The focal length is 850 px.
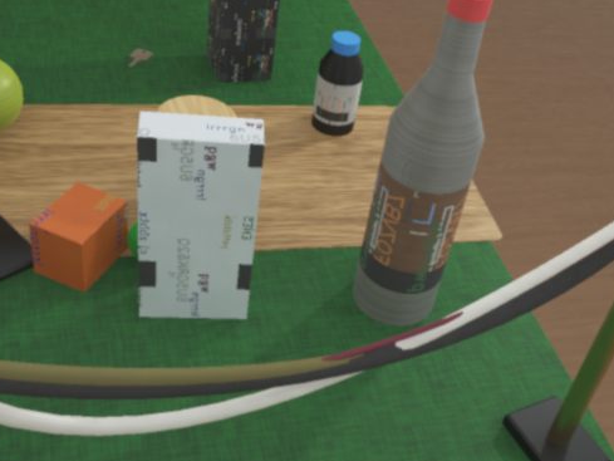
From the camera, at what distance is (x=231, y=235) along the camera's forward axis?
67.7 centimetres

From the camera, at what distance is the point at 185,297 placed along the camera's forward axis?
0.717 m

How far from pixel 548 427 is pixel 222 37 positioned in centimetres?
57.9

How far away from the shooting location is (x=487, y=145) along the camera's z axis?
106.59 inches

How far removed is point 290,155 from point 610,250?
0.486 m

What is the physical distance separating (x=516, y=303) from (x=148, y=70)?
0.663 m

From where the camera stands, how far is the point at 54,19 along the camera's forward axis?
1.097 meters

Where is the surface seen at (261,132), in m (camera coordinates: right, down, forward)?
(-0.033, -0.072, 0.635)

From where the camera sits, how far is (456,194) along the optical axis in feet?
2.193

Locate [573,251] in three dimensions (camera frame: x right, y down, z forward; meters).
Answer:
(0.155, 0.012, 0.488)

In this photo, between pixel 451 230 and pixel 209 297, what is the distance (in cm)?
21.0

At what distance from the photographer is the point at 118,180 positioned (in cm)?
86.5

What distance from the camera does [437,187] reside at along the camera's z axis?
65.7cm

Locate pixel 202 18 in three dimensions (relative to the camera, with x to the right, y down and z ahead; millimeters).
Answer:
(-138, -282, 1152)

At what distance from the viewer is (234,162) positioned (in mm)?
632

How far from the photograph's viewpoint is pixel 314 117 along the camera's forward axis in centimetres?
97.6
